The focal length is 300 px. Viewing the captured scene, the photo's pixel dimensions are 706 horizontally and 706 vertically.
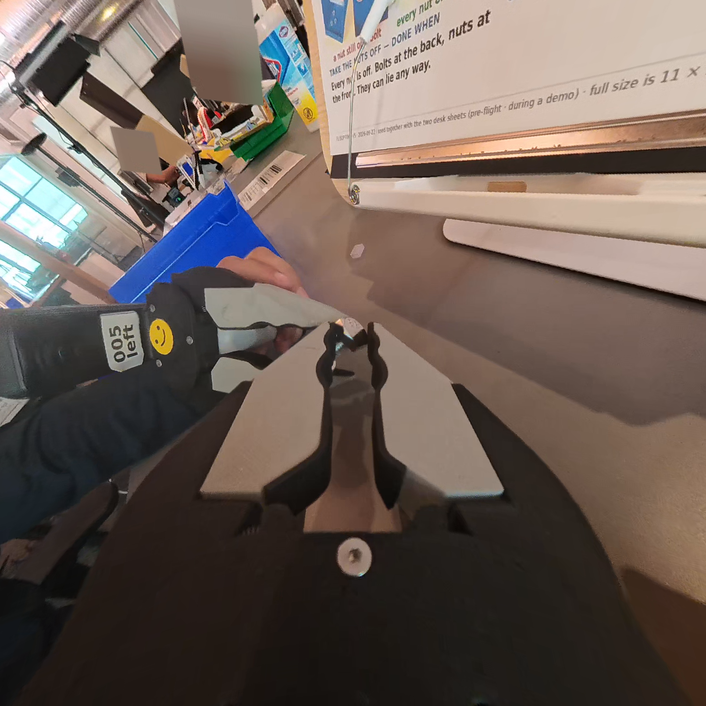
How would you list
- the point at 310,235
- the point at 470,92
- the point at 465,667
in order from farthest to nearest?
the point at 310,235, the point at 470,92, the point at 465,667

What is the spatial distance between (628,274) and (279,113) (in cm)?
119.0

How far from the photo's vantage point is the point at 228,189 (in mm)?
492

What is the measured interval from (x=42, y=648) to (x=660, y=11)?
613 mm

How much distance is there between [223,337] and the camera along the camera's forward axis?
0.206 m

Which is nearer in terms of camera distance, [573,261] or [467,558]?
[467,558]

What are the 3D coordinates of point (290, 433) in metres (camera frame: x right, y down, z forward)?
(-0.016, 0.021, 0.077)

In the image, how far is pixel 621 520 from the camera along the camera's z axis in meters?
0.119

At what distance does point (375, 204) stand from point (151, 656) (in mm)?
197

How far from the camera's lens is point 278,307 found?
0.549ft

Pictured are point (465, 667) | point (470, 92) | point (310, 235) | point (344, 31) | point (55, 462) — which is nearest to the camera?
point (465, 667)

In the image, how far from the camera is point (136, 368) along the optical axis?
314mm

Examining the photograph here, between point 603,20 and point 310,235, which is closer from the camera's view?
point 603,20

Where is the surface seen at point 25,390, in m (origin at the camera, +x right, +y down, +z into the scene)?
(-0.158, 0.018, 0.143)

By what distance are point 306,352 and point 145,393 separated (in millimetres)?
281

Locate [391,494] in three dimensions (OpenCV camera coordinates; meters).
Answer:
(0.010, 0.036, 0.076)

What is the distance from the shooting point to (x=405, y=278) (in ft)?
0.886

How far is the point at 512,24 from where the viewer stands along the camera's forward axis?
109mm

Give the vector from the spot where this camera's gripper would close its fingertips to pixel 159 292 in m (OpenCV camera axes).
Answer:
(-0.132, -0.028, 0.050)

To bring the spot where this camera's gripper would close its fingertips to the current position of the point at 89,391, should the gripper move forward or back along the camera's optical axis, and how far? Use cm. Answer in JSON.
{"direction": "forward", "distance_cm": 16.0}

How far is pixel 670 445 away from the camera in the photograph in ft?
0.404

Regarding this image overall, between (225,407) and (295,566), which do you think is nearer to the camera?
(295,566)

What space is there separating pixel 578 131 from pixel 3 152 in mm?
7579

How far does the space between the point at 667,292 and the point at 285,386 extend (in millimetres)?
195

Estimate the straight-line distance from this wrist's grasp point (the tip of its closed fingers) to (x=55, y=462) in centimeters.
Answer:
36.3

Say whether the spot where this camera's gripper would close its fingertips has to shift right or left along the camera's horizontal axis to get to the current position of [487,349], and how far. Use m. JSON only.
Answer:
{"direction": "right", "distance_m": 0.087}

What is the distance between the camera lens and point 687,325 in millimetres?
142
